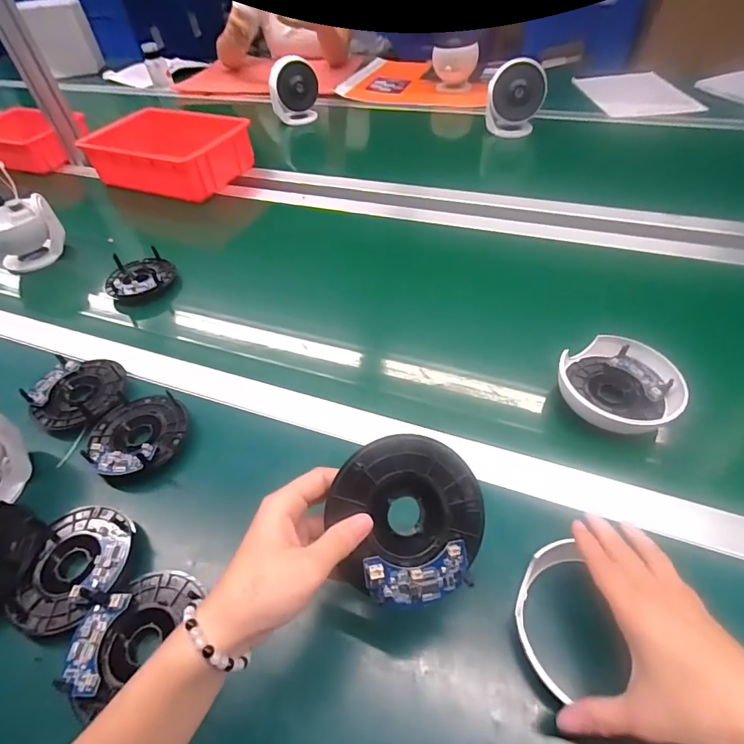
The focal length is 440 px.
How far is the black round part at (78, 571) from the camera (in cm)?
36.9
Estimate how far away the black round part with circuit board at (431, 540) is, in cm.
28.4
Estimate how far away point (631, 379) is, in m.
0.448
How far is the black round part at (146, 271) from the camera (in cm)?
66.2
